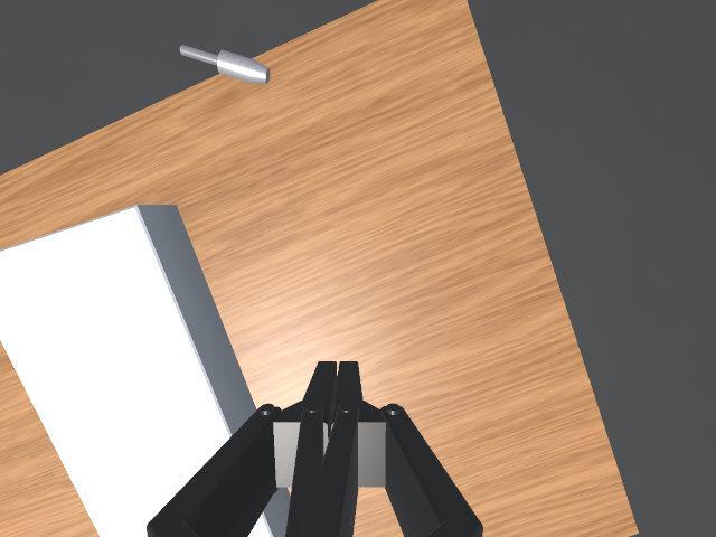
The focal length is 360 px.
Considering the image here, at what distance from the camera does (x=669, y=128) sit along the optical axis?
0.163 m

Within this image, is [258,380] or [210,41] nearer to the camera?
[210,41]

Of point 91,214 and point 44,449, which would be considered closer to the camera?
point 91,214

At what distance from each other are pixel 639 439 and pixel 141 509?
0.816 feet

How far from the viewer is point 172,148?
0.549 ft

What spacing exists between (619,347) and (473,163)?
0.388ft

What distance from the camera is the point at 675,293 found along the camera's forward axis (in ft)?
0.578

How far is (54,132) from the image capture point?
16.7cm

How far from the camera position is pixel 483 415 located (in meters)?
0.189

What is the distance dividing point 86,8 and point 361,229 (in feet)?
0.505

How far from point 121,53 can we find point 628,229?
246 millimetres

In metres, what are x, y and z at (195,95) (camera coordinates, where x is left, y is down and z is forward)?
(0.073, -0.078, 0.163)

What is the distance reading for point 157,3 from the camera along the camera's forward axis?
0.157 m

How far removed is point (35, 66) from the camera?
16.2cm

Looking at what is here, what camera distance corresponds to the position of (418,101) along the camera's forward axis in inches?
6.38

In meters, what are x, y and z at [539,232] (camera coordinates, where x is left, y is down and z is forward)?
(-0.086, -0.017, 0.172)
